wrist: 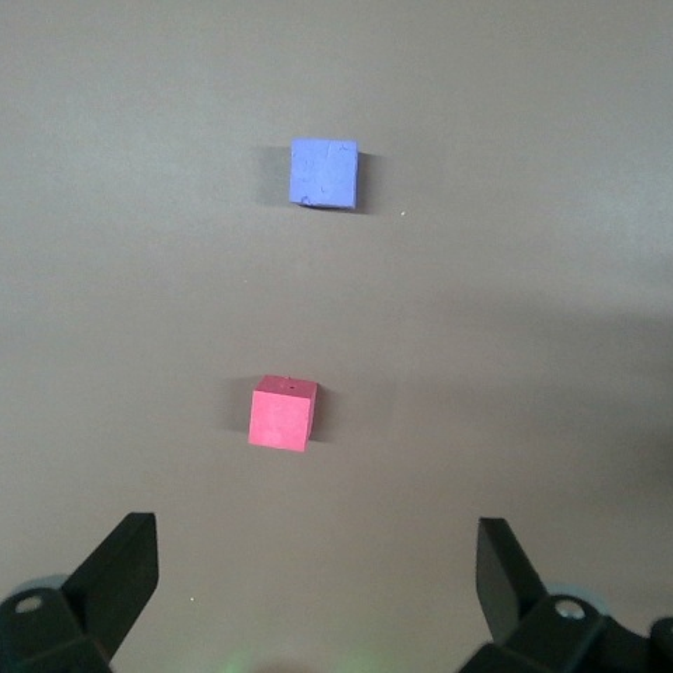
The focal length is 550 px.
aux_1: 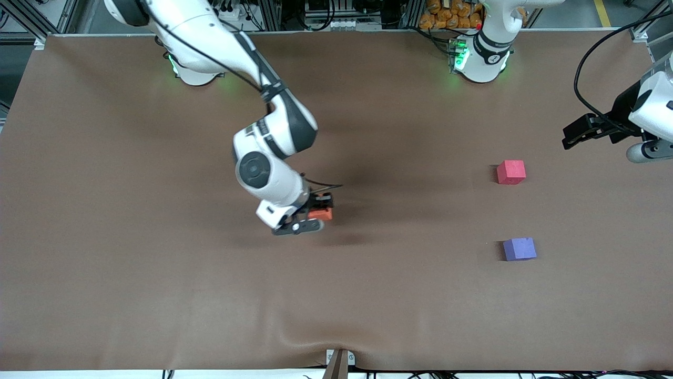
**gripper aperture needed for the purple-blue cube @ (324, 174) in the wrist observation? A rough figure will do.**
6 centimetres.

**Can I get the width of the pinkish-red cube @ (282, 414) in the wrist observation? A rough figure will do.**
6 centimetres.

